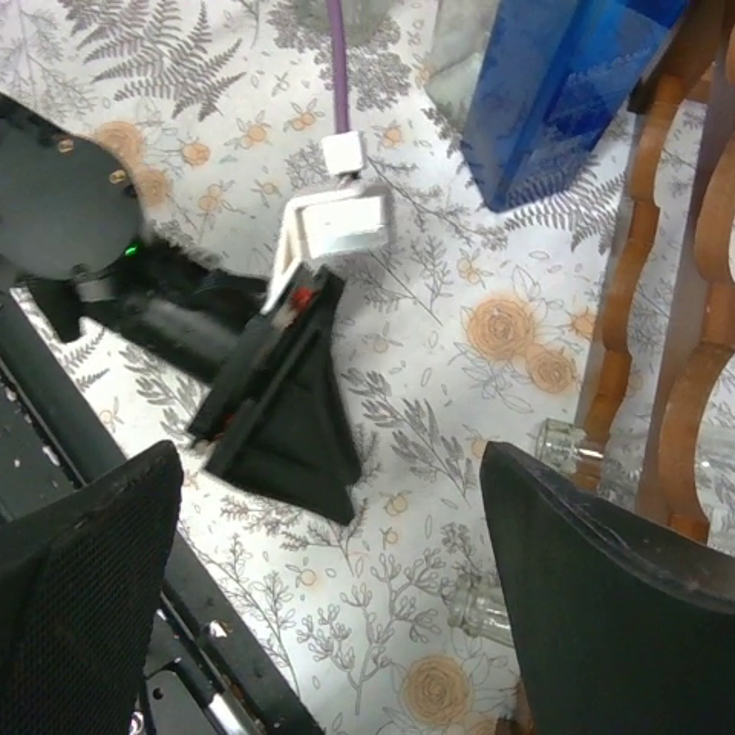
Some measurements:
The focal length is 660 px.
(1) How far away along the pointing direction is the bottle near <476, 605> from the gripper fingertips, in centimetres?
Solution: Estimated 4.9 cm.
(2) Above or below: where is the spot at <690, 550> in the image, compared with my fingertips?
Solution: The spot at <690, 550> appears below the fingertips in the image.
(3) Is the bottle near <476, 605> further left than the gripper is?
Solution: No
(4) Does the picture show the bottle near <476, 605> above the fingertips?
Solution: No.
